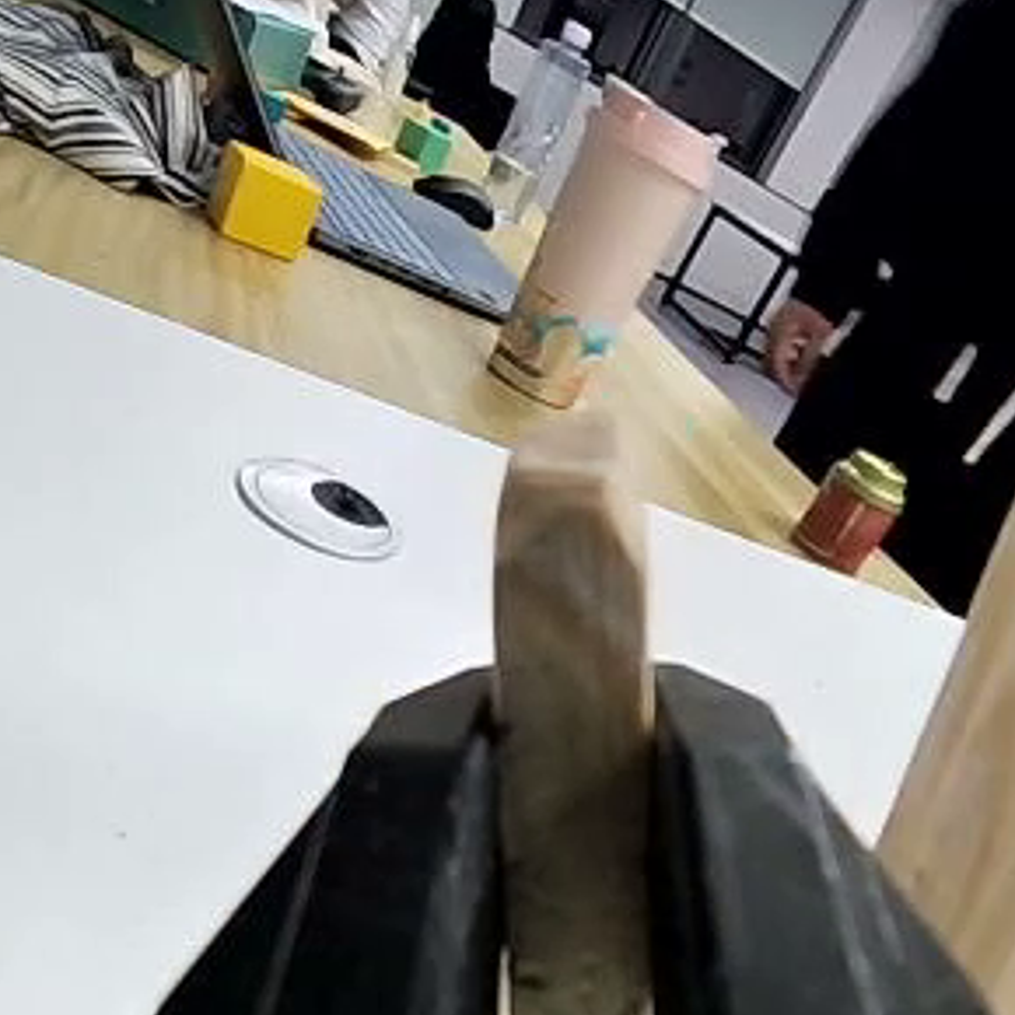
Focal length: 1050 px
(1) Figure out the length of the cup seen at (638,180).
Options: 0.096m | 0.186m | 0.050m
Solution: 0.186m
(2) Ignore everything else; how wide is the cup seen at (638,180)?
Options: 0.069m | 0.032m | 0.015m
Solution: 0.069m
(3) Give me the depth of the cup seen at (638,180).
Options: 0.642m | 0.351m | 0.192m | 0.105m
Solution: 0.642m
